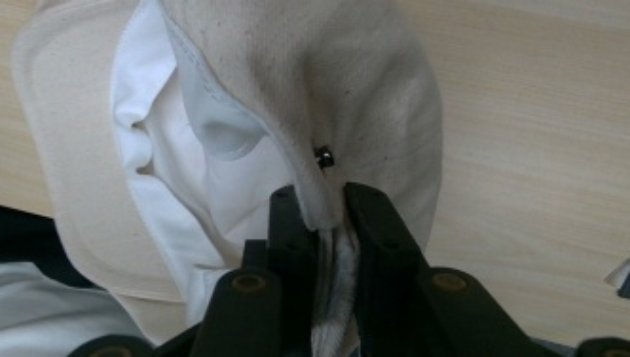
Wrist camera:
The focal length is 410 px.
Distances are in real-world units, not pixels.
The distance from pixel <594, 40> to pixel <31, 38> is 0.307 m.
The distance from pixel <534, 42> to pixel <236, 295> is 0.214 m.
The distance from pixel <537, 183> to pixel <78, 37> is 0.279 m.
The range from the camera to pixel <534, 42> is 0.218 m.
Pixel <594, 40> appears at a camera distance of 0.214 m.
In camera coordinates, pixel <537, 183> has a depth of 0.242 m.
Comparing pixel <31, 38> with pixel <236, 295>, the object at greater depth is pixel <31, 38>.
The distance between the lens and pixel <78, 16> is 0.230 m.
